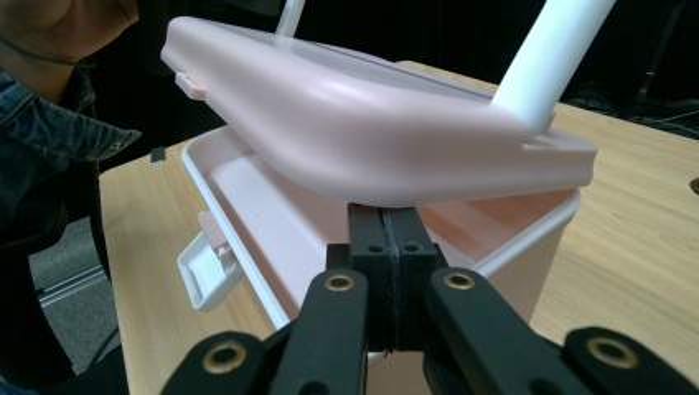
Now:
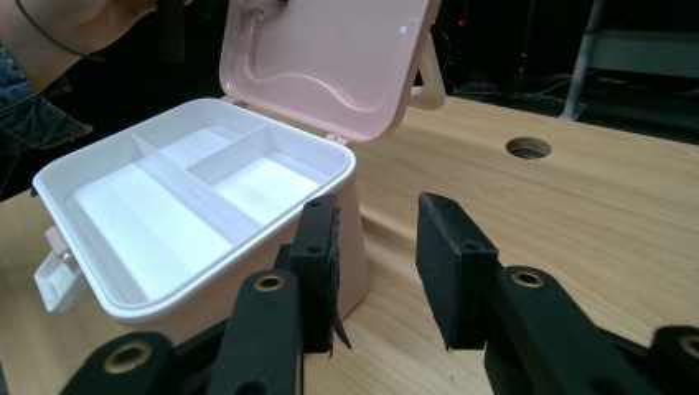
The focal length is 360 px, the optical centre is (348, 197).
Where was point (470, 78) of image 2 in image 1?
[578, 93]
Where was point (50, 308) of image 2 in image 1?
[195, 303]
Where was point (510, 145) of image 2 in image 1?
[694, 184]
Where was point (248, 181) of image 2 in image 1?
hidden
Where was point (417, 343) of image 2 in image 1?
out of view
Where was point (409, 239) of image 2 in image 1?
[568, 283]
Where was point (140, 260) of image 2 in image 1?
[293, 267]
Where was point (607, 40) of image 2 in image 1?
out of view
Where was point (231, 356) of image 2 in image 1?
on the gripper
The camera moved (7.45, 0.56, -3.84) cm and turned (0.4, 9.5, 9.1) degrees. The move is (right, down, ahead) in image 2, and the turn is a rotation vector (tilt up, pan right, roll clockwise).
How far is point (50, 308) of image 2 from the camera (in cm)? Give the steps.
Match in image 1: (195, 303)
Lens distortion: small
Corrected for the turn = (195, 303) rotated by (-0.4, -9.5, -9.1) degrees = (140, 345)
Disparity in x = 140 − 50 = 90 px
Pixels from centre = 140 − 348 = -208 px
Depth = (focal length × move right − pixels from centre × move ahead) / disparity = (360 × 7.45 − (-208) × (-3.84)) / 90 = (2682 − 798.72) / 90 = 1883.28 / 90 = 20.9 cm
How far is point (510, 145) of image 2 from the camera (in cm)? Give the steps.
Match in image 1: (694, 184)
Lens distortion: small
Corrected for the turn = (694, 184) rotated by (-0.4, -9.5, -9.1) degrees = (589, 145)
Disparity in x = 589 − 510 = 79 px
Pixels from centre = 589 − 348 = 241 px
Depth = (focal length × move right − pixels from centre × move ahead) / disparity = (360 × 7.45 − 241 × (-3.84)) / 79 = (2682 − (-925.44)) / 79 = 3607.44 / 79 = 45.7 cm
